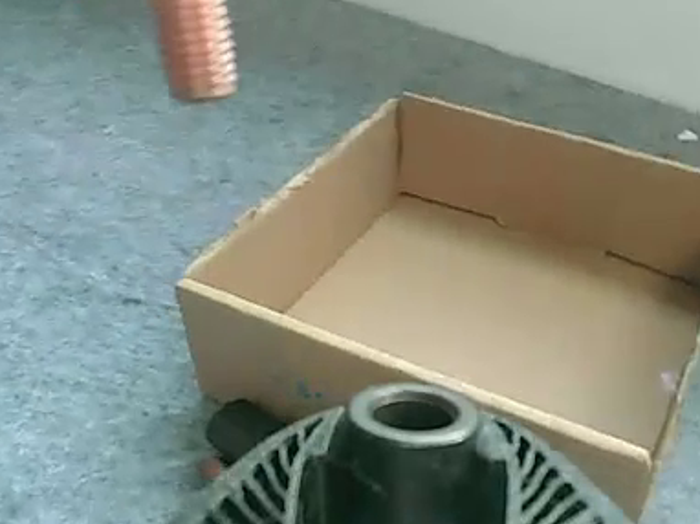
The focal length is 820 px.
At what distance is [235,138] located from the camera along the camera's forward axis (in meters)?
0.443

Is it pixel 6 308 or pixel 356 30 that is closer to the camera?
pixel 6 308

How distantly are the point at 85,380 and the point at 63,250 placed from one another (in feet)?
0.272

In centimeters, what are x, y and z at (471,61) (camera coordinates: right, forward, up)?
(7.5, 50.8, 12.4)

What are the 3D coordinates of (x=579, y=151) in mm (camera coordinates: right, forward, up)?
(92, 325, 45)

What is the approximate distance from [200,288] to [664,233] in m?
0.183

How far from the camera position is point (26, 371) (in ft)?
1.027

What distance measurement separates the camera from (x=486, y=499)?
107mm

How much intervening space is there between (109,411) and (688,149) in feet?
1.009

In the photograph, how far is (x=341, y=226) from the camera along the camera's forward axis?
1.140 feet

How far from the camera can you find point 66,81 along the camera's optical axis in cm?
49.9

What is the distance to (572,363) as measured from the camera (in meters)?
0.301

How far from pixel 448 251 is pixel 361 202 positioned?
43mm

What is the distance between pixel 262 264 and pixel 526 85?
0.806 feet

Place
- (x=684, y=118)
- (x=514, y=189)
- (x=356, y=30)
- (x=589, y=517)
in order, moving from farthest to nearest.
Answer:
1. (x=356, y=30)
2. (x=684, y=118)
3. (x=514, y=189)
4. (x=589, y=517)

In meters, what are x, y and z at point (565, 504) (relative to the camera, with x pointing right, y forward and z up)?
(0.025, 0.095, -0.029)

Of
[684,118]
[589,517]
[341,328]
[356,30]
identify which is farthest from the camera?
[356,30]

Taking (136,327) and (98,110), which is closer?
(136,327)

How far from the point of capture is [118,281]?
1.156ft

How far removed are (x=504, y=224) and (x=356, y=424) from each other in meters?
0.272

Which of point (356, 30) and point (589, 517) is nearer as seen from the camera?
point (589, 517)

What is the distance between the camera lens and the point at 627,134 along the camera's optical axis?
432 mm

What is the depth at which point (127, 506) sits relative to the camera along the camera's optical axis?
263 mm
